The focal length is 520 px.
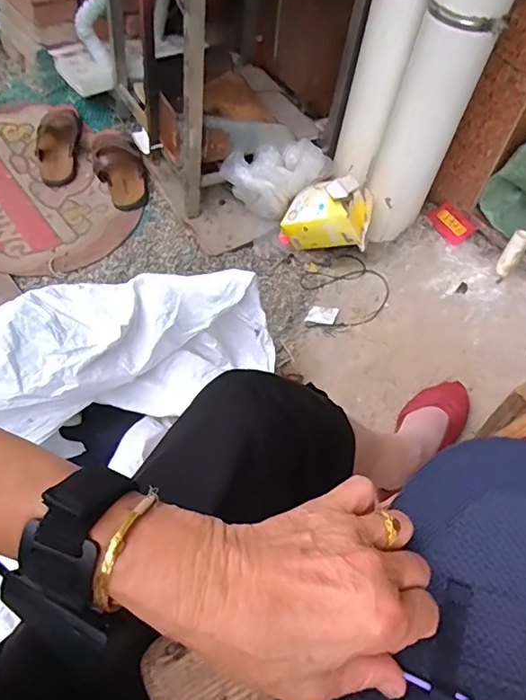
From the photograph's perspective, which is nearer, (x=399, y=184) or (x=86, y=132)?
(x=399, y=184)

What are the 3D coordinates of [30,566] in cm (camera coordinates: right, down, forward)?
(-10.4, 9.7, 22.7)

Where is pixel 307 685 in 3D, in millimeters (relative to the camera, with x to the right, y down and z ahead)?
(20, 151, 230)

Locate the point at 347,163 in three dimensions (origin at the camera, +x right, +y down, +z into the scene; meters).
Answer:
(0.165, -0.367, 1.048)

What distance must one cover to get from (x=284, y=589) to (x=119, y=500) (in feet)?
0.279

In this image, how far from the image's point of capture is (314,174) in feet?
3.344

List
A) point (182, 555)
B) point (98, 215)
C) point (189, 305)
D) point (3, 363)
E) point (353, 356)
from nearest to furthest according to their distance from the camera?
point (182, 555) → point (3, 363) → point (189, 305) → point (353, 356) → point (98, 215)

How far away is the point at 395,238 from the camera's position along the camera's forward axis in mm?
1032

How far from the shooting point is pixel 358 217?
1.021 m

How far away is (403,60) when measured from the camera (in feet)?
2.843

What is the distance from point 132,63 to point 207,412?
1104mm

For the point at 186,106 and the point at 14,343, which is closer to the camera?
the point at 14,343

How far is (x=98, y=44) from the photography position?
119.0cm

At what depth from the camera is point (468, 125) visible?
93.4 centimetres

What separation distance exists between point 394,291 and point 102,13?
873 mm

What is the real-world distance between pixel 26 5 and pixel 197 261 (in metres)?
0.769

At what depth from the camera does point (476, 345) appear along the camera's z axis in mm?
879

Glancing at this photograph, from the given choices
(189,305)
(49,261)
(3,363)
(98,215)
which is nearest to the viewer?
(3,363)

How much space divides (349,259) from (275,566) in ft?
2.845

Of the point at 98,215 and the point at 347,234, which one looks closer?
the point at 347,234

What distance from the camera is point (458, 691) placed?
264 mm

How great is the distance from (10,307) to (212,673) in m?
0.478

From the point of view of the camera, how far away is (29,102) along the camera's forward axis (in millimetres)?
1303
